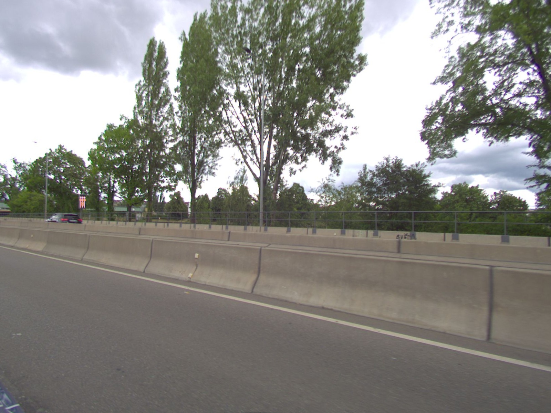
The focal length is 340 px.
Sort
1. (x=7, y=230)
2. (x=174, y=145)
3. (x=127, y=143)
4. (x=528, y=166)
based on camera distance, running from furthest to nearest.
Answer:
1. (x=127, y=143)
2. (x=174, y=145)
3. (x=528, y=166)
4. (x=7, y=230)

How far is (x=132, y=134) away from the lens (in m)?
35.8

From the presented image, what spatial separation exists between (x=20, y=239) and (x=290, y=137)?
50.8 ft

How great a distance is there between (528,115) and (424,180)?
711 cm

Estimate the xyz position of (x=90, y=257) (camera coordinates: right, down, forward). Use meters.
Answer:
(-5.47, 1.47, 9.90)

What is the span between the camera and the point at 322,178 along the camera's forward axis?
30.4 m

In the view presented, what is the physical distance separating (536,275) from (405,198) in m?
21.5

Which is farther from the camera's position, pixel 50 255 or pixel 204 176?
pixel 204 176

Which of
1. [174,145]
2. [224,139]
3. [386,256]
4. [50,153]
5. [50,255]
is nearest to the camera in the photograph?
[386,256]

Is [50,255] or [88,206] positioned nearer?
[50,255]

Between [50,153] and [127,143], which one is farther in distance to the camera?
[50,153]

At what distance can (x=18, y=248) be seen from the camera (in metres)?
13.6

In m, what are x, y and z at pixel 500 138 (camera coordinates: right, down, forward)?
(12.61, -3.75, 20.02)

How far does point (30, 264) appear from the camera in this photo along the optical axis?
9.15 m

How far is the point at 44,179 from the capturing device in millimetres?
51812

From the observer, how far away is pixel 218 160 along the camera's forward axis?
33.2 metres

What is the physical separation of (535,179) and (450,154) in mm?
4037

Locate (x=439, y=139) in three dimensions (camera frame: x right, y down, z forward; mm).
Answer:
(8820, -3518, 19053)

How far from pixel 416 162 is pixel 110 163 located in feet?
98.1

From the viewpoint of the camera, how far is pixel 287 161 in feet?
85.3

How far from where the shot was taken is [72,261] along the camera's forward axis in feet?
32.7

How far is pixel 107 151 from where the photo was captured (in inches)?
1432

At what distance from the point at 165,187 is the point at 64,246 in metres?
29.7
